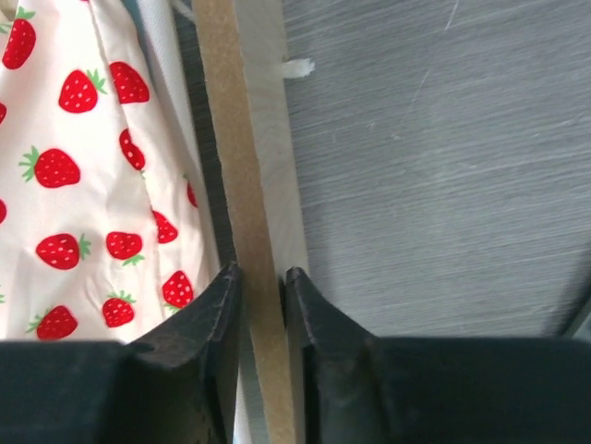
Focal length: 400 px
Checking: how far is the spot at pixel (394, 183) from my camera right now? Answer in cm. ~27.1 centimetres.
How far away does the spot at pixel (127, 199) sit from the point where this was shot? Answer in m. ~0.172 metres.
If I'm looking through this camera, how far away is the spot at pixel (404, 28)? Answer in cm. ~24.9 centimetres.
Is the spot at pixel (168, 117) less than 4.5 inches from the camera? No.
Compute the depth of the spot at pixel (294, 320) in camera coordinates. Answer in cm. ~10.5 centimetres.
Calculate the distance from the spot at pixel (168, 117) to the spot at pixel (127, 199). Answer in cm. ~4.1 centimetres.
